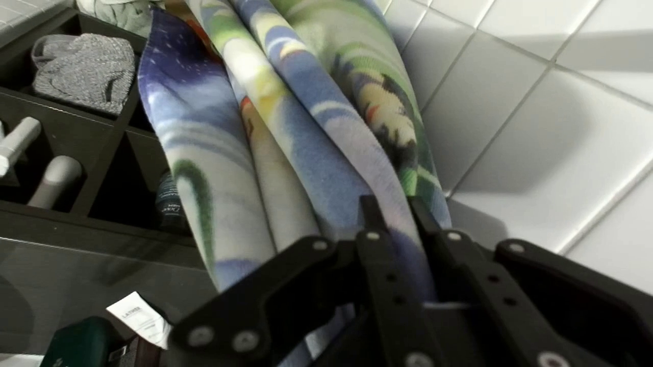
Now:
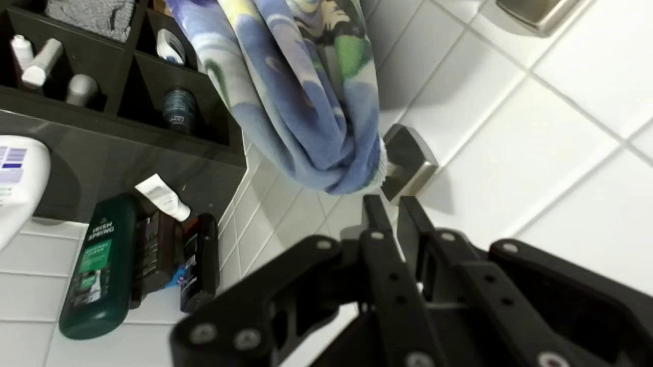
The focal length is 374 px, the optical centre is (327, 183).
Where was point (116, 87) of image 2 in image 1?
[95, 176]
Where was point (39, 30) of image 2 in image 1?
[14, 108]
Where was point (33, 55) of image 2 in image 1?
[3, 136]
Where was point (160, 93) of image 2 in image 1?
[156, 173]
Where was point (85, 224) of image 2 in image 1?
[40, 356]
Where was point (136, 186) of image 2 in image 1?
[109, 308]
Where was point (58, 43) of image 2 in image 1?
[35, 122]
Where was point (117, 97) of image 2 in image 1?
[94, 188]
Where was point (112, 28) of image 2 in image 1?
[108, 100]
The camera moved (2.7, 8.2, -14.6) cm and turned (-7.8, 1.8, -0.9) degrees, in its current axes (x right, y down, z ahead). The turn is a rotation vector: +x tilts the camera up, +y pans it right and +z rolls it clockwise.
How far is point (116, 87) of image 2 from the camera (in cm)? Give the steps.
In image 1: (95, 176)
Lens distortion: small
With the camera's turn undone = (95, 176) rotated by (7.8, -1.8, 0.9) degrees = (76, 120)
Shift in x = 76 - 116 = -40 px
Pixels from centre = 76 - 327 = -251 px
Depth = (focal length * move right - pixels from centre * move ahead) / shift = (374 * 2.7 - (-251) * (-14.6)) / (-40) = (1009.8 - 3664.6) / (-40) = -2654.8 / (-40) = 66.4 cm
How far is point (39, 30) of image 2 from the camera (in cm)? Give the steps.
In image 1: (14, 108)
Lens distortion: small
With the camera's turn undone = (14, 108) rotated by (7.8, -1.8, 0.9) degrees = (-18, 45)
Shift in x = -18 - 39 = -57 px
Pixels from centre = -18 - 327 = -345 px
Depth = (focal length * move right - pixels from centre * move ahead) / shift = (374 * 2.7 - (-345) * (-14.6)) / (-57) = (1009.8 - 5037) / (-57) = -4027.2 / (-57) = 70.7 cm
